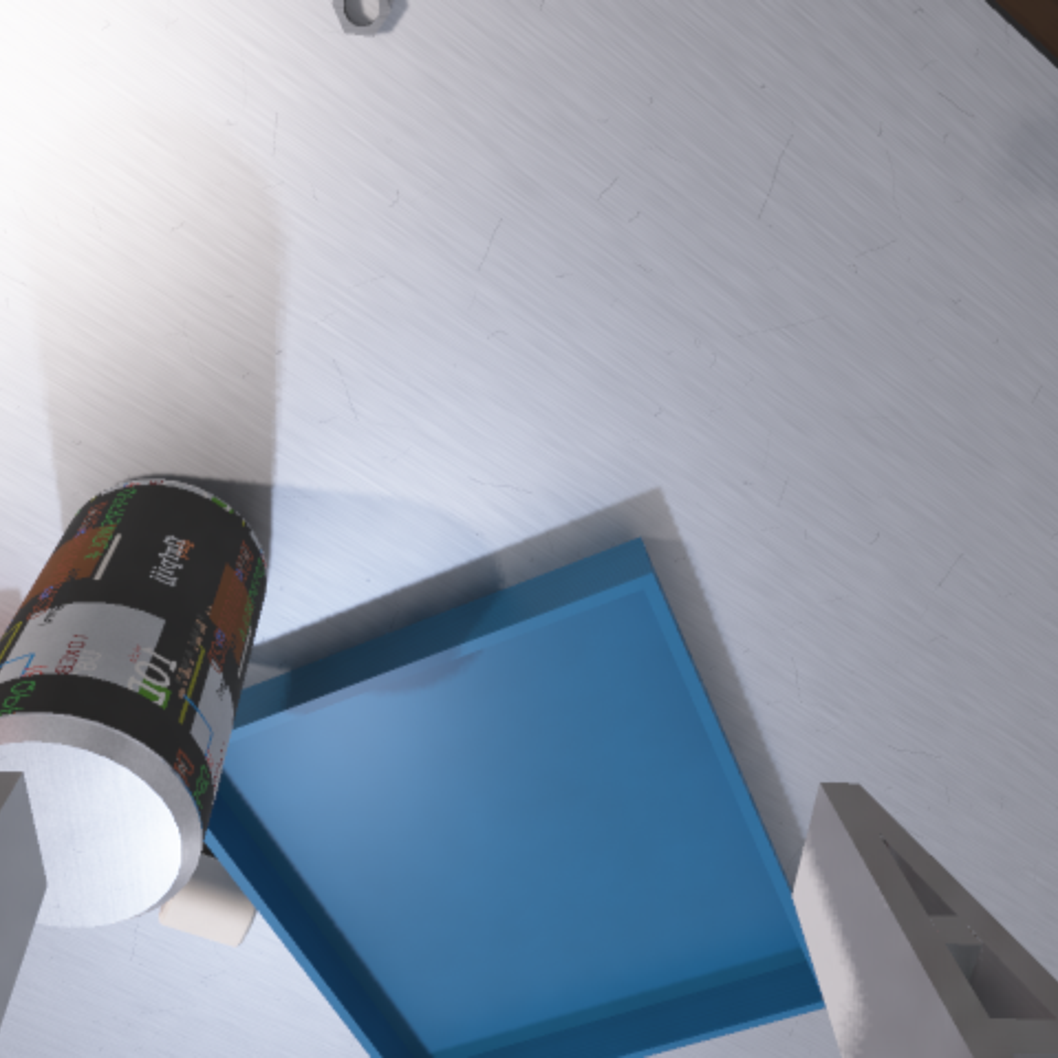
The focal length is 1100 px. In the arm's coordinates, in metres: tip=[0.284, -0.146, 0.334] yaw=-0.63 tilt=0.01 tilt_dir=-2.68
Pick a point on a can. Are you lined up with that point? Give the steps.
Can: at (115, 697)
Spot straight below the gripper: (431, 194)
Error right in the picture ≈ -0.070 m
Error up in the picture ≈ -0.089 m
Picture right, in the arm's axes = (cos(yaw), sin(yaw)) = (cos(-0.63), sin(-0.63)) = (0.808, -0.589)
Picture up, in the arm's axes = (-sin(yaw), cos(yaw)) = (0.589, 0.808)
Move = error right * picture right + error up * picture up = -0.070 * (0.808, -0.589) + (-0.089) * (0.589, 0.808) = (-0.109, -0.031) m
New position = tip + move = (0.284, -0.146) + (-0.109, -0.031) = (0.175, -0.177) m
Distance to move = sqrt((-0.109)^2 + (-0.031)^2) = 0.113 m
Lined up (within 0.02 m)? 0.113 >= 0.02, so no
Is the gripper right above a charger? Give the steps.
Charger: at (210, 907)
Spot straight below the gripper: (431, 194)
Error right in the picture ≈ -0.077 m
Error up in the picture ≈ -0.253 m
Picture right, in the arm's axes = (cos(yaw), sin(yaw)) = (cos(-0.63), sin(-0.63)) = (0.808, -0.589)
Picture up, in the arm's axes = (-sin(yaw), cos(yaw)) = (0.589, 0.808)
Move = error right * picture right + error up * picture up = -0.077 * (0.808, -0.589) + (-0.253) * (0.589, 0.808) = (-0.211, -0.159) m
New position = tip + move = (0.284, -0.146) + (-0.211, -0.159) = (0.073, -0.305) m
Distance to move = sqrt((-0.211)^2 + (-0.159)^2) = 0.264 m
Lined up (within 0.02 m)? 0.264 >= 0.02, so no
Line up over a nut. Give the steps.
Nut: at (355, 27)
Spot straight below the gripper: (431, 194)
Error right in the picture ≈ -0.020 m
Error up in the picture ≈ 0.041 m
Picture right, in the arm's axes = (cos(yaw), sin(yaw)) = (cos(-0.63), sin(-0.63)) = (0.808, -0.589)
Picture up, in the arm's axes = (-sin(yaw), cos(yaw)) = (0.589, 0.808)
Move = error right * picture right + error up * picture up = -0.020 * (0.808, -0.589) + 0.041 * (0.589, 0.808) = (0.008, 0.045) m
New position = tip + move = (0.284, -0.146) + (0.008, 0.045) = (0.292, -0.101) m
Distance to move = sqrt(0.008^2 + 0.045^2) = 0.046 m
Lined up to begin with (within 0.02 m)? 0.046 >= 0.02, so no
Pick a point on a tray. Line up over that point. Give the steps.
Tray: at (514, 832)
Spot straight below the gripper: (431, 194)
Error right in the picture ≈ 0.034 m
Error up in the picture ≈ -0.232 m
Picture right, in the arm's axes = (cos(yaw), sin(yaw)) = (cos(-0.63), sin(-0.63)) = (0.808, -0.589)
Picture up, in the arm's axes = (-sin(yaw), cos(yaw)) = (0.589, 0.808)
Move = error right * picture right + error up * picture up = 0.034 * (0.808, -0.589) + (-0.232) * (0.589, 0.808) = (-0.109, -0.207) m
New position = tip + move = (0.284, -0.146) + (-0.109, -0.207) = (0.175, -0.353) m
Distance to move = sqrt((-0.109)^2 + (-0.207)^2) = 0.234 m
Lined up to begin with (within 0.02 m)? 0.234 >= 0.02, so no
